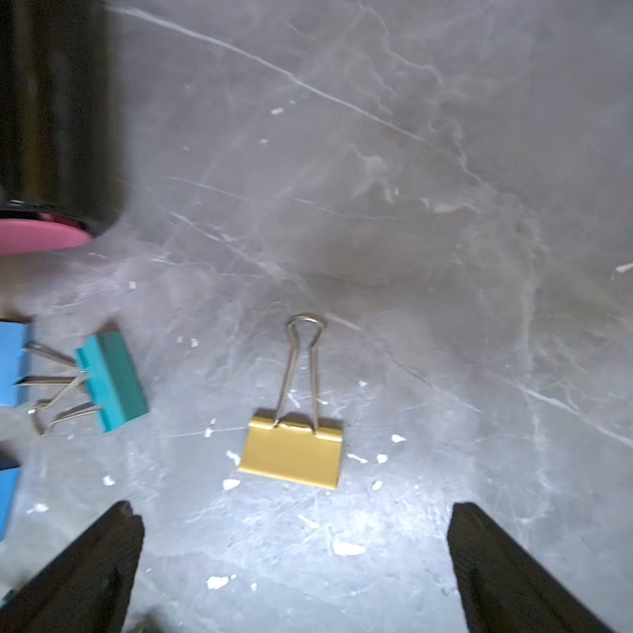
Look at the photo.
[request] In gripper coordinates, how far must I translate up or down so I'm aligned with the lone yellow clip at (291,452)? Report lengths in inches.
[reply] down 2.1
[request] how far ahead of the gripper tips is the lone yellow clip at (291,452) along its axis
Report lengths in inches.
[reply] 2.9
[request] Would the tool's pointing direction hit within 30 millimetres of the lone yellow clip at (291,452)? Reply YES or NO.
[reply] NO
